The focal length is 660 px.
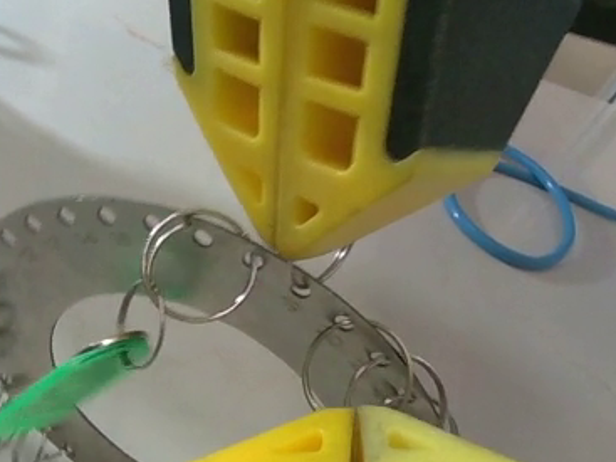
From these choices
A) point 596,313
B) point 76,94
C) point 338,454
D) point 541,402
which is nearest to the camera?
point 338,454

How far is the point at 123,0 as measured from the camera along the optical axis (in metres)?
0.478

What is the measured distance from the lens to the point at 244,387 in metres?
0.294

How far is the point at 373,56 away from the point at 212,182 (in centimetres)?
30.0

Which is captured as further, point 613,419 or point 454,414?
point 613,419

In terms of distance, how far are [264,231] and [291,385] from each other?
19.9 centimetres

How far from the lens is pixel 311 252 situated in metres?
0.114

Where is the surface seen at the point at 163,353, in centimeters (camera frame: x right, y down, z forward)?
(-6.2, 5.2, 29.0)

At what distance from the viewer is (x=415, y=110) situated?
8.5 cm

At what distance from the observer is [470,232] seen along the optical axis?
439 millimetres

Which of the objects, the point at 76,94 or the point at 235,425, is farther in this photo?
the point at 76,94

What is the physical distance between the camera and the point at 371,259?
1.274 ft

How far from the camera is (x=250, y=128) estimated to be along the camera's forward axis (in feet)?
0.360

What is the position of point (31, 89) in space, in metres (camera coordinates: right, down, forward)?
(-0.154, -0.079, 0.373)

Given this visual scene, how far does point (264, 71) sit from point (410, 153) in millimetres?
26

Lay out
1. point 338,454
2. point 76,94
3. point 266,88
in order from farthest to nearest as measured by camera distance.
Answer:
1. point 76,94
2. point 266,88
3. point 338,454

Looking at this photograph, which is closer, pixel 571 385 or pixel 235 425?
pixel 235 425

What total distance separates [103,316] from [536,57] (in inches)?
9.20

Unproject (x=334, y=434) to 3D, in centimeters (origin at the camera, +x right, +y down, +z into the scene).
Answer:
(0.3, 2.5, 8.2)

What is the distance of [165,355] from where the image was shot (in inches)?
11.40

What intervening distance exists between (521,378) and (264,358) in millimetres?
153

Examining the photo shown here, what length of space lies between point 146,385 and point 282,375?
62 mm

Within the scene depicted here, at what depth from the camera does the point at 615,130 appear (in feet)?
2.309
